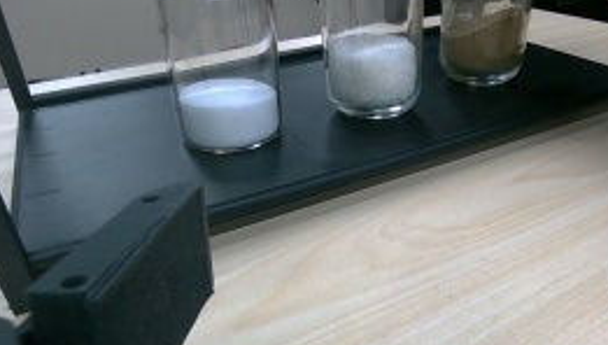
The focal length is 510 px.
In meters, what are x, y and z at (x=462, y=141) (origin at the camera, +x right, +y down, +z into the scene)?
(0.086, -0.017, 0.266)

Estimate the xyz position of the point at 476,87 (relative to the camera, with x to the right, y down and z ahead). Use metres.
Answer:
(0.122, -0.060, 0.344)

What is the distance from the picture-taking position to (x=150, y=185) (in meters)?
0.255

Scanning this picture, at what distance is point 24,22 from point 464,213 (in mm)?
1547

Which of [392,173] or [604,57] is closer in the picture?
[392,173]

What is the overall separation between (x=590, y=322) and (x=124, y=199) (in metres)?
0.201

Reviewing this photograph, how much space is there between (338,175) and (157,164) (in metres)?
0.098

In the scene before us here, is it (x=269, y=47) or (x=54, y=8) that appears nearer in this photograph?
(x=269, y=47)

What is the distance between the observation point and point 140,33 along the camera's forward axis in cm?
159.1

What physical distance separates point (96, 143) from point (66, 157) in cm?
1.9

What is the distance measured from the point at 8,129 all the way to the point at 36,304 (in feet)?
1.101

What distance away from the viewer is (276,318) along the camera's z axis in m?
0.183

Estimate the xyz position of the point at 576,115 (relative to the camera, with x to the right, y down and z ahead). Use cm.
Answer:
(17.6, -3.7, 30.5)

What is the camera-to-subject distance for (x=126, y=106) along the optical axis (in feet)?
1.151

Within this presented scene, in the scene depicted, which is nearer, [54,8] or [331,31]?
[331,31]

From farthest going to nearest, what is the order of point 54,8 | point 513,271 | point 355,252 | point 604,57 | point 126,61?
point 126,61, point 54,8, point 604,57, point 355,252, point 513,271

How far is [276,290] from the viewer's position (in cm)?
19.6

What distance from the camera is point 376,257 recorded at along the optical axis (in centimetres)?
20.7

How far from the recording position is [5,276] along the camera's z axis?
19.1cm

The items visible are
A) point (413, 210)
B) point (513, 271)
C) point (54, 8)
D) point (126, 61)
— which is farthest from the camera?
point (126, 61)

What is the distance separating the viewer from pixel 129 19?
1564mm

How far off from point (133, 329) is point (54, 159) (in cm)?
23.6

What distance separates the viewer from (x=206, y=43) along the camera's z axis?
25.0 cm
